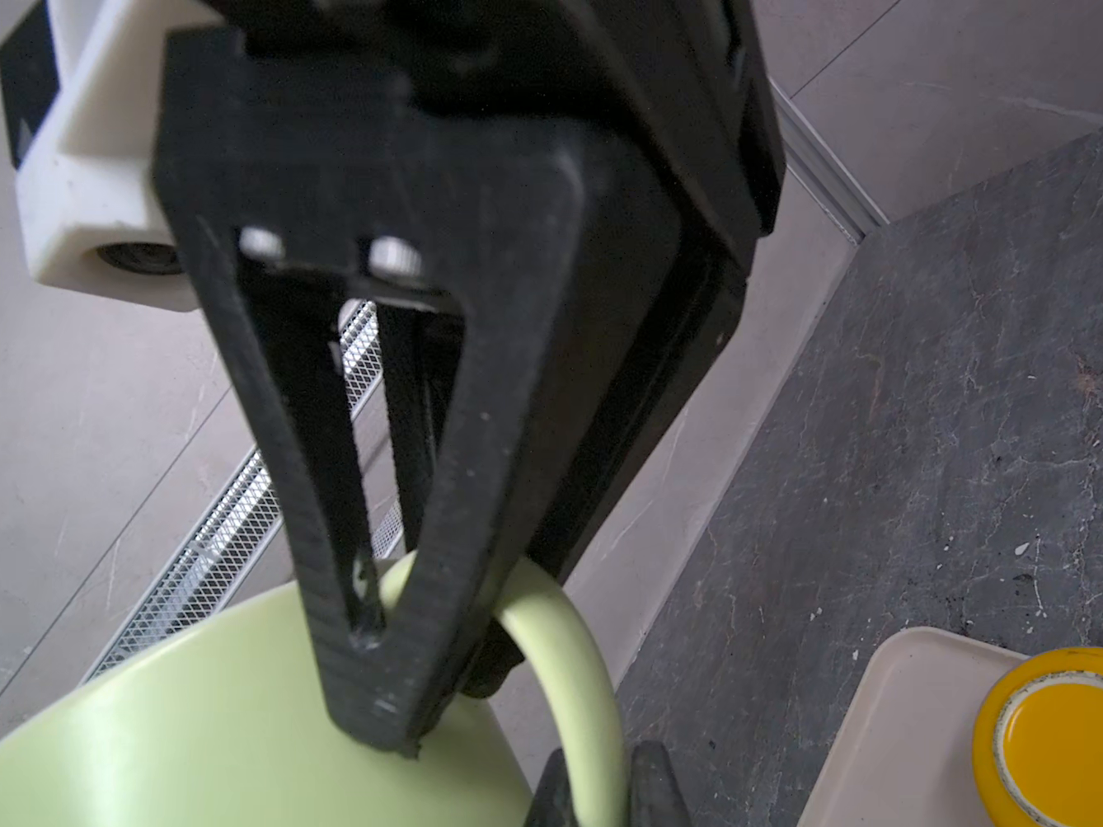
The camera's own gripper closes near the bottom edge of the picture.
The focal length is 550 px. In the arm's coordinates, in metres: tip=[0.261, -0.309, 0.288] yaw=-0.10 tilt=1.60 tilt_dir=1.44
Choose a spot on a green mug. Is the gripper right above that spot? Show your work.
Green mug: at (203, 814)
Going straight down, the gripper lands at: (604, 789)
Gap right in the image ≈ -0.020 m
Gap up in the image ≈ -0.016 m
Image right, in the arm's axes = (cos(yaw), sin(yaw)) = (cos(-0.10), sin(-0.10)) = (0.995, -0.100)
Image up, in the arm's axes = (-sin(yaw), cos(yaw)) = (0.100, 0.995)
Move = gap right * image right + gap up * image up = -0.020 * (0.995, -0.100) + (-0.016) * (0.100, 0.995) = (-0.022, -0.014) m
Goal = tip + move = (0.261, -0.309) + (-0.022, -0.014) = (0.239, -0.323) m
Length of the move = sqrt((-0.022)^2 + (-0.014)^2) = 0.026 m
Lined up (within 0.02 m)? 0.026 >= 0.02, so no
